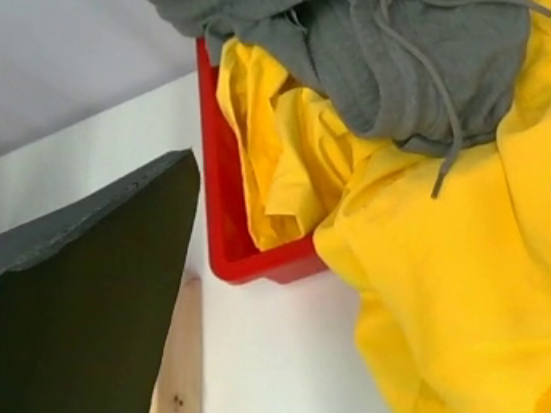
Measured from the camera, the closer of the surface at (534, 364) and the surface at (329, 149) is the surface at (534, 364).
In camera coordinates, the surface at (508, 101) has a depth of 42cm.
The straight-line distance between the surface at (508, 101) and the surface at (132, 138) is 40cm.
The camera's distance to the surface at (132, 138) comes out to 67cm.
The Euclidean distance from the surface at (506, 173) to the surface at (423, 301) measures 10cm.
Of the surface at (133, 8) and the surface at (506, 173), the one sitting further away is the surface at (133, 8).
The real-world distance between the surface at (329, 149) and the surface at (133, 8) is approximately 25cm.
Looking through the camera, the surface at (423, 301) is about 40cm away.
